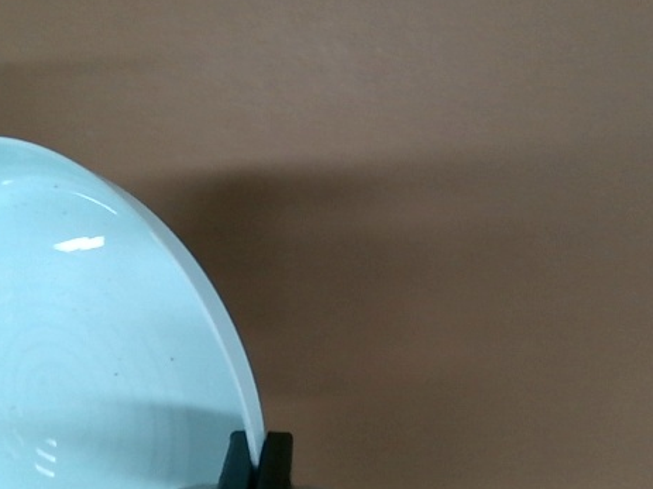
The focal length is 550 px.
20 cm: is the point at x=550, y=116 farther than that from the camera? Yes.
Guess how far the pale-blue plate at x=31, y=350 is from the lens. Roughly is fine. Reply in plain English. About 18 cm from the camera.
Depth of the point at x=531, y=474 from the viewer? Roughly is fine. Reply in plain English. Around 51 cm.
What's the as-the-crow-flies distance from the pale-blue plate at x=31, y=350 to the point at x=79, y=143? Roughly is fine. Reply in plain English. Roughly 30 cm.
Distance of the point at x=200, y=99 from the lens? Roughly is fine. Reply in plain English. Close to 44 cm.
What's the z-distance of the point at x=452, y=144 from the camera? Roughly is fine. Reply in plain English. That's 45 cm.
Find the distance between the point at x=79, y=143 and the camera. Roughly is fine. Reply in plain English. It's 44 cm away.
